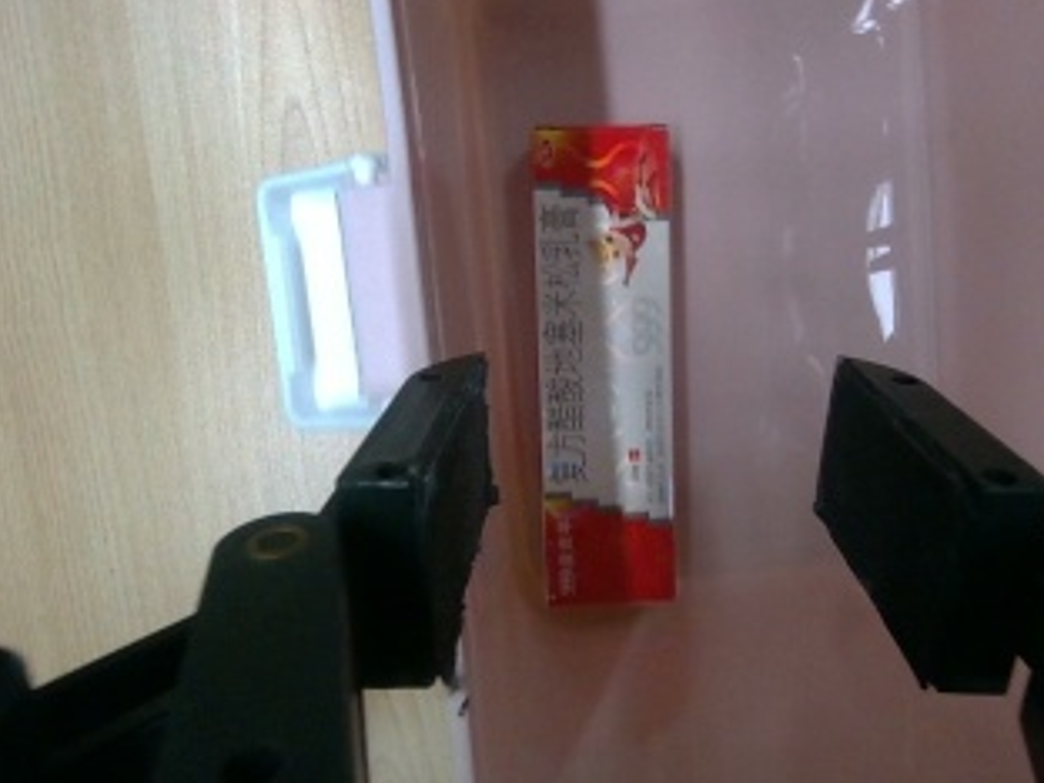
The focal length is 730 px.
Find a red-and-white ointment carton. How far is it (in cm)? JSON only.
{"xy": [603, 189], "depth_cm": 20.9}
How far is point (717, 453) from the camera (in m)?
0.243
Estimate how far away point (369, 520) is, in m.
0.071
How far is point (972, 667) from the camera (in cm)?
7.7
